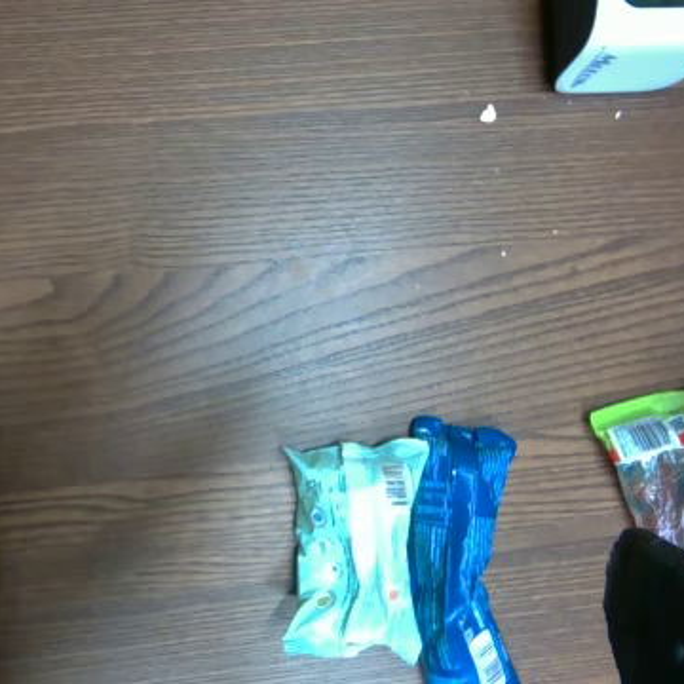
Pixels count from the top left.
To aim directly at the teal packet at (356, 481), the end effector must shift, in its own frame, down.
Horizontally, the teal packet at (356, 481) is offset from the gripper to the right.
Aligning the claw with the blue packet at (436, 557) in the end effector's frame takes 9.3 centimeters right and 19.1 centimeters down.
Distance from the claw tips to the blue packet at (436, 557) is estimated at 28.6 centimeters.
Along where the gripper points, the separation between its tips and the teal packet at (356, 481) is 21.2 centimeters.
